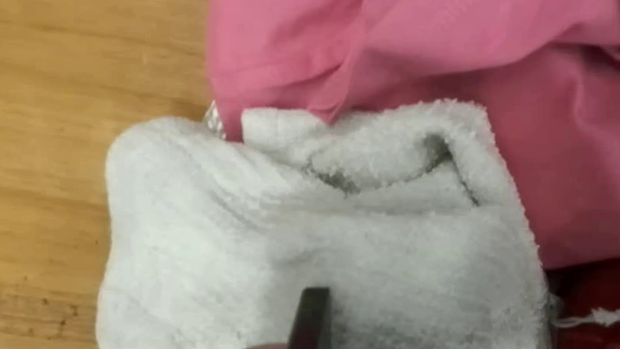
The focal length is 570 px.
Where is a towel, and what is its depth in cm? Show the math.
Location: (365, 205)
Opposite edges: (104, 278), (541, 267)
Apparent size = sqrt((541 - 104)**2 + (278 - 267)**2) = 437 px
Actual size ~ 14.2 cm
Depth = focal length * actual size / apparent size = 570 * 14.2 / 437 = 18.5 cm
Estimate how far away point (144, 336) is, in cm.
18.4
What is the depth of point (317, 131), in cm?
19.9
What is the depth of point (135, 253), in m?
0.19
